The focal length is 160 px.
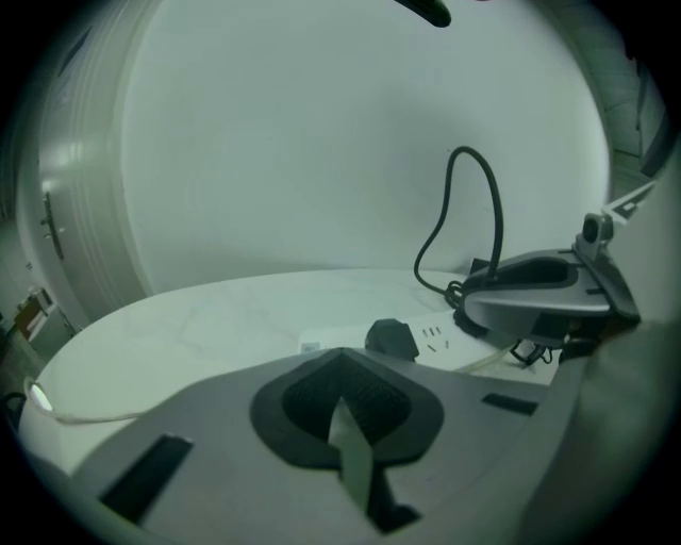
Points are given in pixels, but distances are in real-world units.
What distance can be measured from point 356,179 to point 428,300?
22.8cm

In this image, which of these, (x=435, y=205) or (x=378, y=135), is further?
(x=435, y=205)

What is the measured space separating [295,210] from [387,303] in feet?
0.691

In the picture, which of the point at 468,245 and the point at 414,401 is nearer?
the point at 414,401

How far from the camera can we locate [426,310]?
22.3 cm

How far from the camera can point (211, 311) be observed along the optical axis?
0.183m

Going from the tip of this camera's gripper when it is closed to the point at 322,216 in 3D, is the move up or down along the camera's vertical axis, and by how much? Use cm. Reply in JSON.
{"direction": "up", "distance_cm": 14.5}

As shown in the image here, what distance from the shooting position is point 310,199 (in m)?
0.245

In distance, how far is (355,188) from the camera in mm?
241

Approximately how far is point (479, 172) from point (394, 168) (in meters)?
0.180

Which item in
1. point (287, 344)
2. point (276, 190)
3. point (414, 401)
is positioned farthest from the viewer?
point (276, 190)

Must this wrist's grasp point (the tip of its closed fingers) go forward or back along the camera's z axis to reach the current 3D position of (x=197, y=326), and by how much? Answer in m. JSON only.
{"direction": "forward", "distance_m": 0.048}

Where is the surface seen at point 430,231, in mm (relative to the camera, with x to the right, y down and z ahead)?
(176, -77, 288)

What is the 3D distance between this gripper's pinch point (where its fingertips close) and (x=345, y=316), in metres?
0.095

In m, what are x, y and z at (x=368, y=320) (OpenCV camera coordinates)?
(0.036, 0.065, 0.202)

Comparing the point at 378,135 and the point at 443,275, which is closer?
the point at 378,135

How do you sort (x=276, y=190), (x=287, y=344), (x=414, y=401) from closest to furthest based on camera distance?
(x=414, y=401) < (x=287, y=344) < (x=276, y=190)

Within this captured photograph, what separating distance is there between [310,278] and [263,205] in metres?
0.147

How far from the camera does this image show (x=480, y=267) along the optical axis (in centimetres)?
29.8

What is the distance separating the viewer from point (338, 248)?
0.968ft

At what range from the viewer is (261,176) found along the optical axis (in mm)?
217

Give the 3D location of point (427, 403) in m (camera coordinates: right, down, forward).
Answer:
(0.033, 0.051, 0.046)

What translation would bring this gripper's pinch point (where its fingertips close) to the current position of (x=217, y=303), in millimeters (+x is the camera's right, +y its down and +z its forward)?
(-187, -5, 87)

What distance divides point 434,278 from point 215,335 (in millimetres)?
385

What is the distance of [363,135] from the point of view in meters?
0.197

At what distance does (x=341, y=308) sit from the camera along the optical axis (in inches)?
8.64

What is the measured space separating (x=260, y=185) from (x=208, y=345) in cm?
23.7
